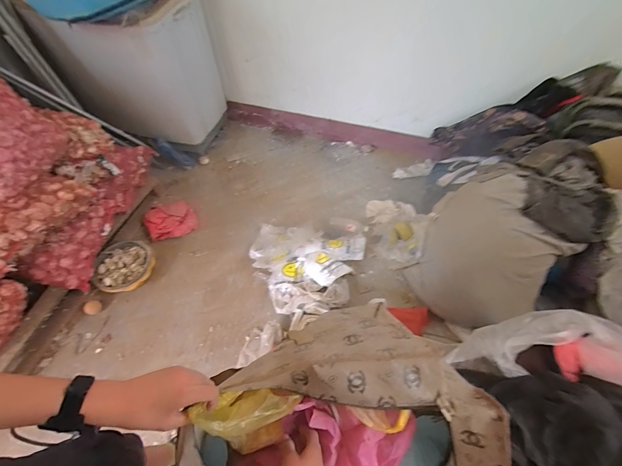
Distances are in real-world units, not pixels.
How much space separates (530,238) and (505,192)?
0.20 metres

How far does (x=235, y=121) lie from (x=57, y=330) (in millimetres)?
1520

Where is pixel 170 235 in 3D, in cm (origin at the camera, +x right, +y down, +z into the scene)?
(-78.1, 1.5, 163.0)

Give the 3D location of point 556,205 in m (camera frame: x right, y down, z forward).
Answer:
(0.906, -0.103, 1.083)

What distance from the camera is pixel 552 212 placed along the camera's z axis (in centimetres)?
108.2

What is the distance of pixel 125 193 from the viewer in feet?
5.04

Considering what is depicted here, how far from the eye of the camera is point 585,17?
118.4cm

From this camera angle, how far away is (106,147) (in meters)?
1.46

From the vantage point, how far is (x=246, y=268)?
1562mm

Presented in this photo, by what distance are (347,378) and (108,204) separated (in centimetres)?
147.9

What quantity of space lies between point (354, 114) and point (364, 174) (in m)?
0.37

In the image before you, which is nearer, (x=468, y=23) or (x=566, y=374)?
(x=566, y=374)

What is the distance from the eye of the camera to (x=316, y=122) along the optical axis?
6.305ft

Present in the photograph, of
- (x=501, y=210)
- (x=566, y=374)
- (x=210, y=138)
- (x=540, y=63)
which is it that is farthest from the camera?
(x=210, y=138)

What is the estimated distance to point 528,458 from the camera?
0.68 meters

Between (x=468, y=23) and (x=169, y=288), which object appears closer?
(x=468, y=23)

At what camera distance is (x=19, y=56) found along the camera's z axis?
150.6 centimetres

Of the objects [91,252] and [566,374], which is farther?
[91,252]

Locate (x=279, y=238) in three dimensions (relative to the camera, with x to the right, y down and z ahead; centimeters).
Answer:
(-17.0, 2.8, 157.9)

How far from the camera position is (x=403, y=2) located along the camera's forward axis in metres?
1.14

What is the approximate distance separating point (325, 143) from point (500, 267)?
1.28 meters

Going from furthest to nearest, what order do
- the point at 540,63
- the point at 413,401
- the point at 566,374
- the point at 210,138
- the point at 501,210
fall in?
the point at 210,138
the point at 540,63
the point at 501,210
the point at 566,374
the point at 413,401

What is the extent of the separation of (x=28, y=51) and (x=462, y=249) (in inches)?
93.44
